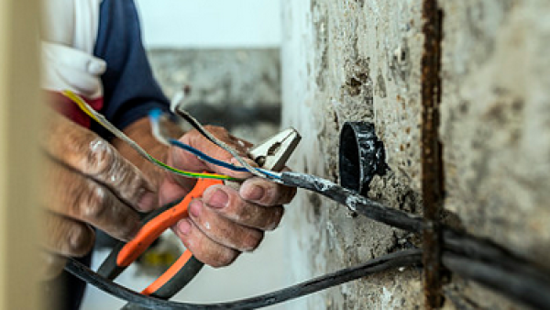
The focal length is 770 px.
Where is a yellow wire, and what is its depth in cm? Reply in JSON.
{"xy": [133, 143], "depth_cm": 57.2}
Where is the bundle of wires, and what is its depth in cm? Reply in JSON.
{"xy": [172, 141], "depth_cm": 52.9}
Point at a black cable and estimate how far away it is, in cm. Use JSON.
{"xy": [354, 202], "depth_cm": 54.4}
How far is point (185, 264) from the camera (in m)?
0.817
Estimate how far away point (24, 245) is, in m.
0.413
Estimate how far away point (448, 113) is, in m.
0.471
